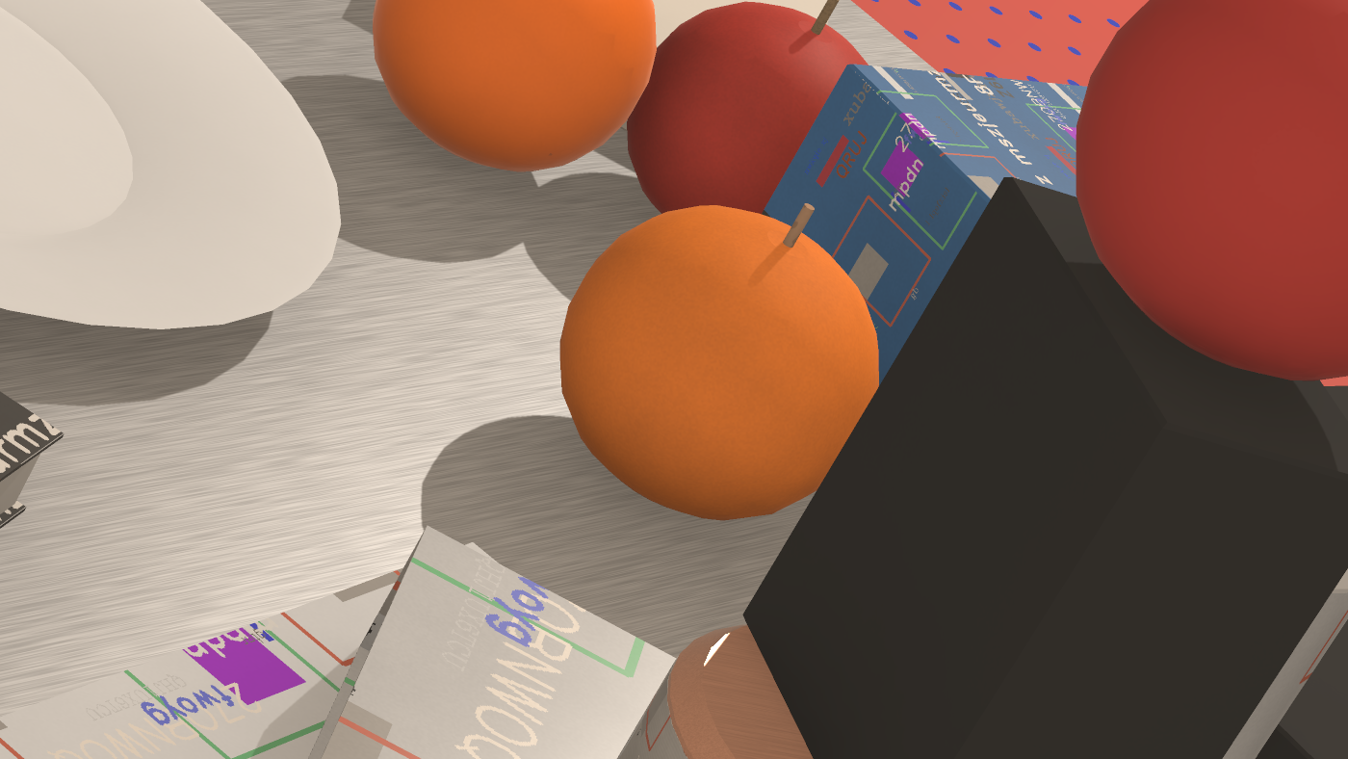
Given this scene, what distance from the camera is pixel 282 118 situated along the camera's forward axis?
44.61 inches

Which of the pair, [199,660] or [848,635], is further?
[199,660]

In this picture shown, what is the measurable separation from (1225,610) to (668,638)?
0.943ft

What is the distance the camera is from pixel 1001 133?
3.783 ft

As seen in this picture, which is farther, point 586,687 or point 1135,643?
point 586,687

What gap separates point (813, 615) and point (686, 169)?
38.5 cm

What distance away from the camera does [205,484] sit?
1005mm

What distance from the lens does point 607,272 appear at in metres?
1.074

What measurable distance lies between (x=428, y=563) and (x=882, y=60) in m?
0.534

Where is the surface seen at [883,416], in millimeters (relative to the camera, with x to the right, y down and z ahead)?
(35, 6, 815)

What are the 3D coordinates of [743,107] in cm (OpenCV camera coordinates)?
(1.7, -6.5, 118.6)

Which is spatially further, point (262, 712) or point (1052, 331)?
point (262, 712)

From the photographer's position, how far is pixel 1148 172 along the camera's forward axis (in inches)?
29.44

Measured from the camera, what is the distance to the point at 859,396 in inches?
42.27

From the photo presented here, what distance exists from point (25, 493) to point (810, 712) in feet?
0.715

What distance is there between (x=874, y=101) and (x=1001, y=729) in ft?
1.263

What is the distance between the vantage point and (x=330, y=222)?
1099 mm

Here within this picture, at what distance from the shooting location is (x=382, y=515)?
1.029 m

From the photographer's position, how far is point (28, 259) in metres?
1.026

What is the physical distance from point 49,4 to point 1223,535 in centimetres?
45.5

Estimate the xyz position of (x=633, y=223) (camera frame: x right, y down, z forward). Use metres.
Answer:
(-0.010, -0.038, 1.213)
